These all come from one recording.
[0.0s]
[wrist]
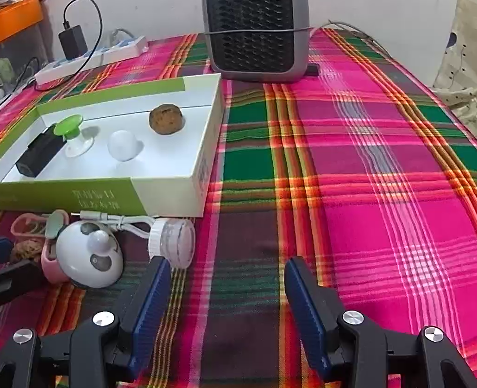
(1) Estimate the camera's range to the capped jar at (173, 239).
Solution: ~14.0 cm
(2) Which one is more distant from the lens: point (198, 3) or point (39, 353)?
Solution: point (198, 3)
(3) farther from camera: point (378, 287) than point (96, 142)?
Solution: no
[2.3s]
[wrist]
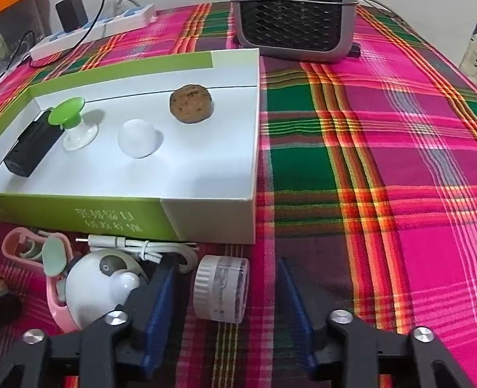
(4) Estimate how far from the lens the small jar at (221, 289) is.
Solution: ~9.9 cm
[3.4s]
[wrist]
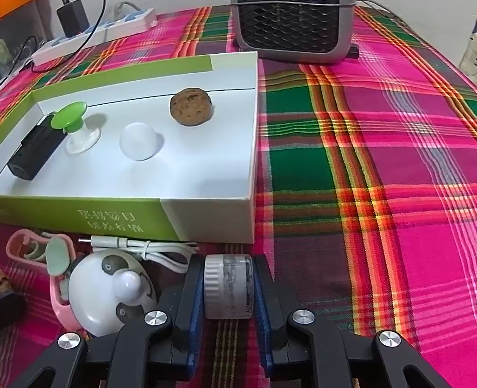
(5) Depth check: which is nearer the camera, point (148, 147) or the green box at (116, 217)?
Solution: the green box at (116, 217)
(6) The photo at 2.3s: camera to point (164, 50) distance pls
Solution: ~30.4 cm
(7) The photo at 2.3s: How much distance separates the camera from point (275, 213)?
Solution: ~14.7 cm
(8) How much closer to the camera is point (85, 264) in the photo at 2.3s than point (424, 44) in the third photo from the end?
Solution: 38.9 cm
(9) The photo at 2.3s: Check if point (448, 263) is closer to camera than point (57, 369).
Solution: no
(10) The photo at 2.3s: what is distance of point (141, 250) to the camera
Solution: ~13.0 cm
